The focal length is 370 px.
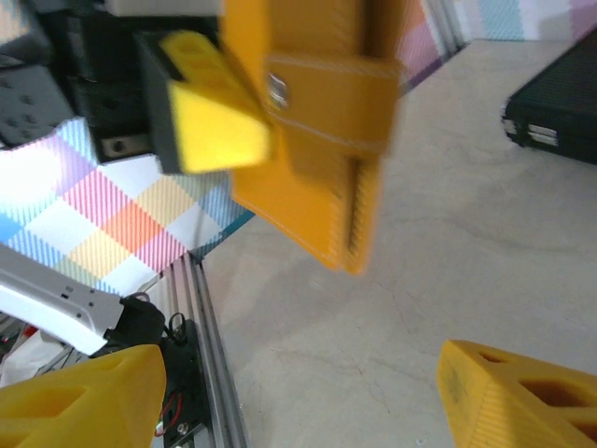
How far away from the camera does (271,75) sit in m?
0.11

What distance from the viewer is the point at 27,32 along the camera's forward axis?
209 millimetres

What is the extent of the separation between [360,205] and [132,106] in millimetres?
122

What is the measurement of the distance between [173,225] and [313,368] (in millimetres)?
473

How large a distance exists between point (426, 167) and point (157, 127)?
1.573 feet

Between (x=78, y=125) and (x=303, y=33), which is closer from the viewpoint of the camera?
(x=303, y=33)

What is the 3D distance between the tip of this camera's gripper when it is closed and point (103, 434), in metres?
0.04

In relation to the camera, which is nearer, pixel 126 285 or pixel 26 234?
pixel 26 234

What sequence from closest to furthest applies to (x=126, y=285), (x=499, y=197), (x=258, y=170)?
(x=258, y=170), (x=499, y=197), (x=126, y=285)

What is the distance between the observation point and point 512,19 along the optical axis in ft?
2.08

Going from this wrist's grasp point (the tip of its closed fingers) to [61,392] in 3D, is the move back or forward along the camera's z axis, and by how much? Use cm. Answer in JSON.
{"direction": "back", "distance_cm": 2.1}

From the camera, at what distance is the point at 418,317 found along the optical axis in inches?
15.68

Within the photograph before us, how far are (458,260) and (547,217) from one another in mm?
102

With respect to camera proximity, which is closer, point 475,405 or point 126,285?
point 475,405

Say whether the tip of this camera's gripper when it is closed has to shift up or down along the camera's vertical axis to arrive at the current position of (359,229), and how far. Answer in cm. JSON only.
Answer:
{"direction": "up", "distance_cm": 3.4}

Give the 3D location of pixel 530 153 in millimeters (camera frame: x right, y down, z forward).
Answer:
(302, -92, 465)

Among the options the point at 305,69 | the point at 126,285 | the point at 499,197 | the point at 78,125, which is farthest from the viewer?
the point at 126,285

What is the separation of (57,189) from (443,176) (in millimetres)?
659

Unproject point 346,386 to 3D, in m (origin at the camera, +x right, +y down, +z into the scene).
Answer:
(0.056, 0.173, 0.391)

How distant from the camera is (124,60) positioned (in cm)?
15.5

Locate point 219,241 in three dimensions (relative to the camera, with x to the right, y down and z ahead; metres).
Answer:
(-0.168, 0.036, 0.826)

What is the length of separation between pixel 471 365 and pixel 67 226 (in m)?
0.78

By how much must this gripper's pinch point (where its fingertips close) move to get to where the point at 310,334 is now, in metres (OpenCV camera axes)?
(0.019, 0.104, 0.372)

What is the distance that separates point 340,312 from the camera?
1.518 feet

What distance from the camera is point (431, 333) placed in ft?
1.24

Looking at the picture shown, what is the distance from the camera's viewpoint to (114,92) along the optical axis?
16.1 cm

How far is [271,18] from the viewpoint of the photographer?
0.11 meters
